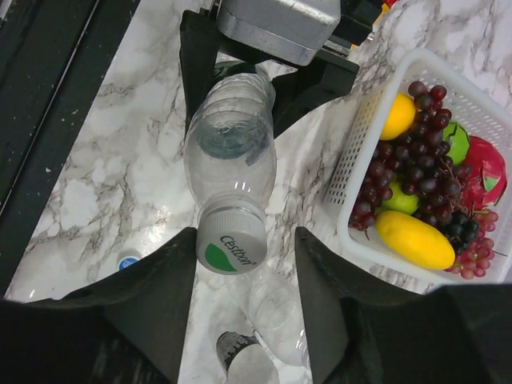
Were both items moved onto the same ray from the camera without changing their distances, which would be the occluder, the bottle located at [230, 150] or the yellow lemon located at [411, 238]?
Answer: The bottle.
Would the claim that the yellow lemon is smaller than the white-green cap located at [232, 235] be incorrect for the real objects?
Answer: Yes.
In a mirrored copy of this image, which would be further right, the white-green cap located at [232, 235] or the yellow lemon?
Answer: The white-green cap.
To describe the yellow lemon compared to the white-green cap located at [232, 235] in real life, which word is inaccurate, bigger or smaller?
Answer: Smaller.
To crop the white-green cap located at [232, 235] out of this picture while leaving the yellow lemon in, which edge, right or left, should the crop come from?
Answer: Left.
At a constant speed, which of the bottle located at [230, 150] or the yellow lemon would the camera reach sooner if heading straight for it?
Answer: The bottle.
